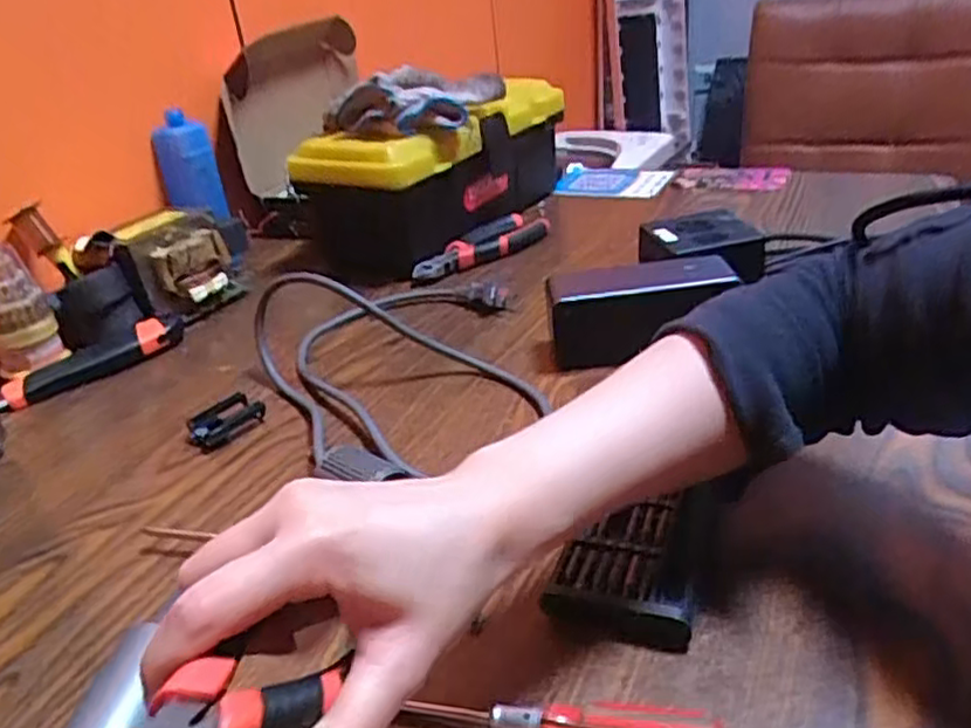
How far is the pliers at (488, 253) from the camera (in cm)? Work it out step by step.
Opposite edges: (411, 280), (547, 219)
Actual span across the view ≈ 14.4 cm
Apparent span = sqrt((547 - 411)^2 + (280 - 219)^2) = 149 px
Focal length ≈ 780 px
Distance from the camera = focal length * actual span / apparent span = 780 * 14.4 / 149 = 75.4 cm
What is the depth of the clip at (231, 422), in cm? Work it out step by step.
Opposite edges: (188, 442), (261, 401)
Actual span across the view ≈ 5.6 cm
Apparent span = sqrt((261 - 188)^2 + (442 - 401)^2) = 84 px
Distance from the camera = focal length * actual span / apparent span = 780 * 5.6 / 84 = 52.0 cm
